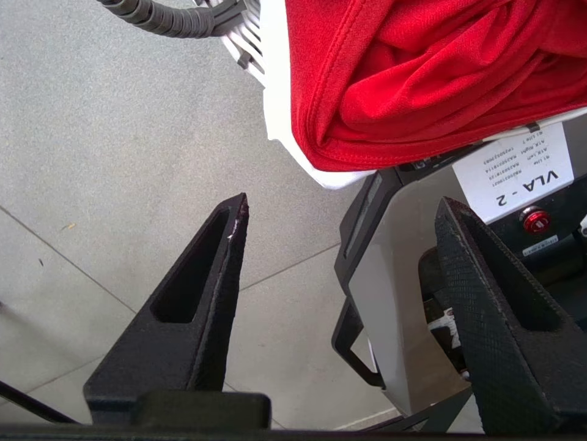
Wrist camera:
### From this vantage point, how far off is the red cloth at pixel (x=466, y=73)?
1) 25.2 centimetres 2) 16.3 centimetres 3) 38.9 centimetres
2) 16.3 centimetres

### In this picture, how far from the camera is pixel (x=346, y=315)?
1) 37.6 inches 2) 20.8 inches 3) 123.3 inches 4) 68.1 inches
2) 20.8 inches

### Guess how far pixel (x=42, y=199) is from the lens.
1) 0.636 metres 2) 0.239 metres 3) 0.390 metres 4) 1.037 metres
1) 0.636 metres

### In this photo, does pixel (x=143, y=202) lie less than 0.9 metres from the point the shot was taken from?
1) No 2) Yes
2) Yes

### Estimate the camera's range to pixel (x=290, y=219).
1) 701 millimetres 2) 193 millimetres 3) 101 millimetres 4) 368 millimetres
1) 701 millimetres

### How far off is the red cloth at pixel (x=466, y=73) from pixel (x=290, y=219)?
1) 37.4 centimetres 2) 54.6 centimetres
2) 54.6 centimetres

